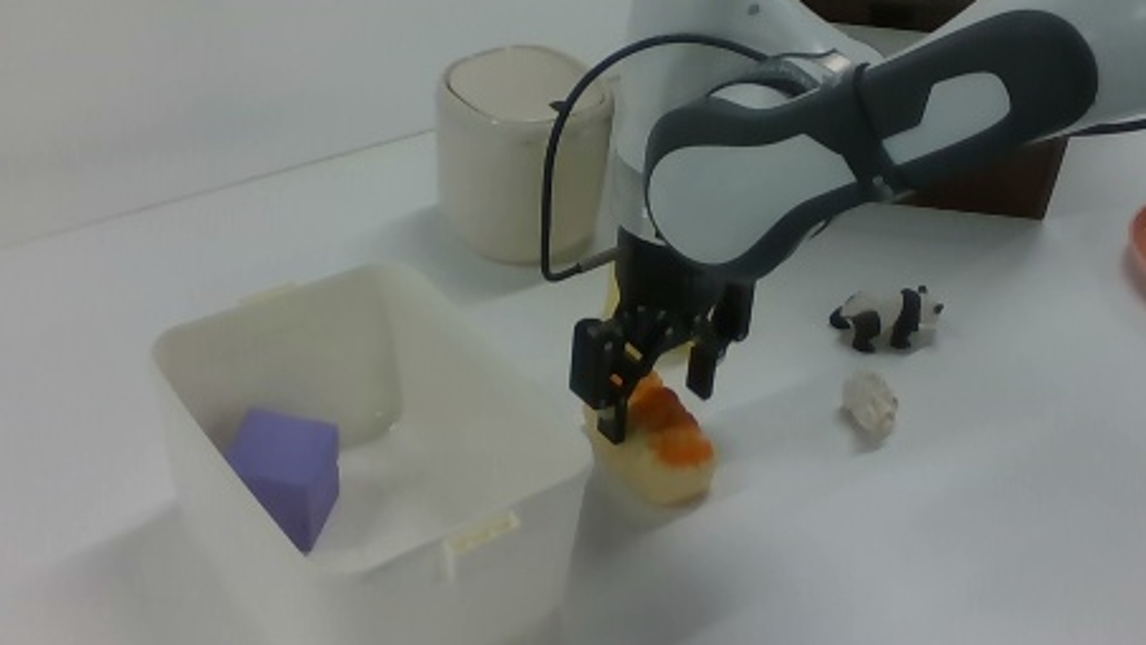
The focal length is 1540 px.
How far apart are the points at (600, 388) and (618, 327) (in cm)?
4.2
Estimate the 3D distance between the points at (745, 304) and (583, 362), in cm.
13.1
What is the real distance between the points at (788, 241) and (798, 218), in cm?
1.7
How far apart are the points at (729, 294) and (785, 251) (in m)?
0.267
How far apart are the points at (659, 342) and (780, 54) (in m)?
0.236
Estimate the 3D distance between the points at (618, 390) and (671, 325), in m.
0.057
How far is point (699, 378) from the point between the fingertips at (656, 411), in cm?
4.1
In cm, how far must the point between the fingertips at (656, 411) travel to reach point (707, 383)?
4.2
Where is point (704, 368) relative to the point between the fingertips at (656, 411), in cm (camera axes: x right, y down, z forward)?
3.4, -3.0, 0.6
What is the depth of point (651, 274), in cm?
97.3
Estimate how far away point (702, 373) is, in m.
1.094
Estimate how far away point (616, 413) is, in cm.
103.9
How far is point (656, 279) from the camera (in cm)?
97.3
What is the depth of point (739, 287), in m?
1.056
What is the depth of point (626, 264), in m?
0.986
